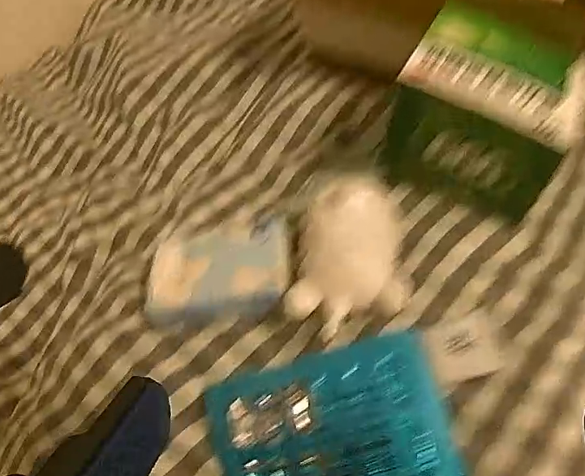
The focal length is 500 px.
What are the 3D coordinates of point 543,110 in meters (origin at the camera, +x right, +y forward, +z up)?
(0.109, 0.196, 0.058)

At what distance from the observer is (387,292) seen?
20.4cm

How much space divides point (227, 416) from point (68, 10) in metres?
0.537

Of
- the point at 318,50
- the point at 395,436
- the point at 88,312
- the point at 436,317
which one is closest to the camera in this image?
the point at 395,436

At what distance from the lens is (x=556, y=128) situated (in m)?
0.192

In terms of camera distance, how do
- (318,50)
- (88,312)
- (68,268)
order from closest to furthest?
(88,312)
(68,268)
(318,50)

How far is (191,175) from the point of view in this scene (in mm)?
343

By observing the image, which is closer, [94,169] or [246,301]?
[246,301]

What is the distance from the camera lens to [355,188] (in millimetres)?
225

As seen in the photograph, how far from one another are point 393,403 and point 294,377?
39 mm

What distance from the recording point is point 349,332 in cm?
21.2

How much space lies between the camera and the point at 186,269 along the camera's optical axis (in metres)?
0.238

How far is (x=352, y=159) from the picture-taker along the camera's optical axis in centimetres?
29.5

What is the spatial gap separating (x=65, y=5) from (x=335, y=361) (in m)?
0.548

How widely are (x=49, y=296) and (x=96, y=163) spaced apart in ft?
0.442

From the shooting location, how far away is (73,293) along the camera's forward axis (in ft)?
0.976

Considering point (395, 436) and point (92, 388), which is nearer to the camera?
point (395, 436)

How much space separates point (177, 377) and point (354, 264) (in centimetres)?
9.5

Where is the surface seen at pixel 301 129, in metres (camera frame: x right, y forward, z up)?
(0.005, 0.331, 0.073)

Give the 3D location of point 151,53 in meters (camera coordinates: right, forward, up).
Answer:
(-0.133, 0.423, 0.165)

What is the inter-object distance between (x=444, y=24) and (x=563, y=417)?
0.191 meters

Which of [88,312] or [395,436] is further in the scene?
[88,312]

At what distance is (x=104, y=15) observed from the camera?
1.611 feet
